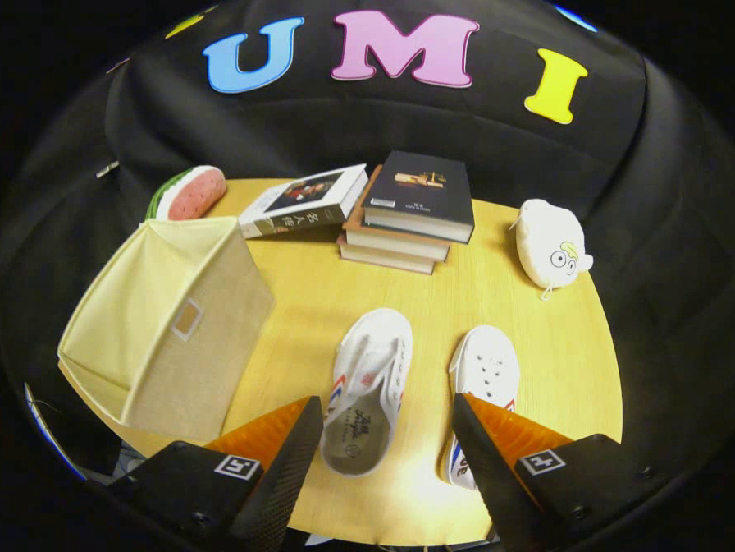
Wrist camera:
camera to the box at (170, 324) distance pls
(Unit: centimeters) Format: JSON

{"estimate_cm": 18.7}

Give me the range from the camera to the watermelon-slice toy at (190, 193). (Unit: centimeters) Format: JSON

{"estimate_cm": 50.6}

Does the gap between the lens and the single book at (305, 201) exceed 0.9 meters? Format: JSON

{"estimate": false}

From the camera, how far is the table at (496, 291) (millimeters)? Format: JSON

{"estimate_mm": 423}

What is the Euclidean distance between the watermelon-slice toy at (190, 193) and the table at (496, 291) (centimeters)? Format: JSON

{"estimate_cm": 69.3}

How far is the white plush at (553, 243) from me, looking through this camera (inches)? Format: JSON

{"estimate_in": 15.1}

